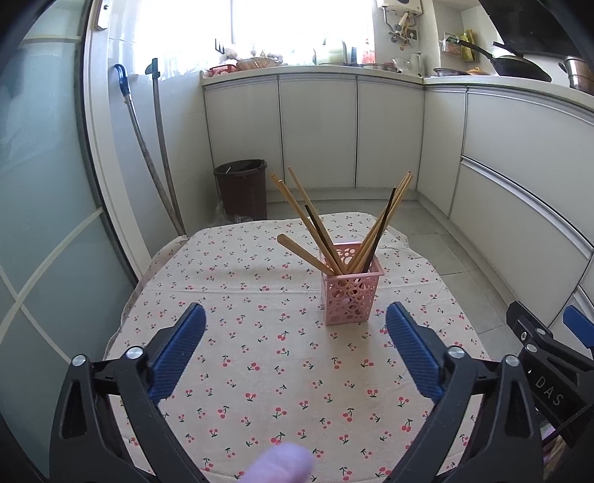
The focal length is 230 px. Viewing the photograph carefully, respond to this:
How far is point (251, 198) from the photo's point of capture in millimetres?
1040

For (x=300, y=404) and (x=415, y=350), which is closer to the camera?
(x=415, y=350)

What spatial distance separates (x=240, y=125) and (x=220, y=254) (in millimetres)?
885

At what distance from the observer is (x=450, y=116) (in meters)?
0.785

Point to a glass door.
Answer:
(41, 223)

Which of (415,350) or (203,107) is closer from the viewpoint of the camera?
(415,350)

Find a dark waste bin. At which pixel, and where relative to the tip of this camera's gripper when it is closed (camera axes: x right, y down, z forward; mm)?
(243, 190), offset (-240, -271, 868)

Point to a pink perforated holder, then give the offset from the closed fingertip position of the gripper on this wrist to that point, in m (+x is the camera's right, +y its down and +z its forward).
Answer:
(349,294), offset (0.070, 0.033, 0.162)

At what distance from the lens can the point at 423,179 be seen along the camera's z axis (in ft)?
3.853

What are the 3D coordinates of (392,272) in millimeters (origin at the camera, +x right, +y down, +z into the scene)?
(187, 58, 421)

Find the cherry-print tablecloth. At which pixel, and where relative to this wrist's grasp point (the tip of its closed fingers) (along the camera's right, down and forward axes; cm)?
(260, 334), offset (-5.5, 10.4, 19.1)

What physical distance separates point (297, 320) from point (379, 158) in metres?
1.134

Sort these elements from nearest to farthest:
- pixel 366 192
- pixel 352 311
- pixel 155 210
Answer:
pixel 352 311
pixel 155 210
pixel 366 192

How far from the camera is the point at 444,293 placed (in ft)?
1.172

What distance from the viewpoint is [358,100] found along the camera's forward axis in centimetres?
100.5

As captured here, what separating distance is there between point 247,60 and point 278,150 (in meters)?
0.595

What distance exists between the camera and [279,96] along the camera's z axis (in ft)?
3.288

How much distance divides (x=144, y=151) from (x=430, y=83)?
1.306 metres

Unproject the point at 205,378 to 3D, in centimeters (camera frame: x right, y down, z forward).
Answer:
(-12.5, 18.5, 25.6)

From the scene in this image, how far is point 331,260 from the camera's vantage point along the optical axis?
0.274m

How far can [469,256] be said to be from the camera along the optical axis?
2.733ft
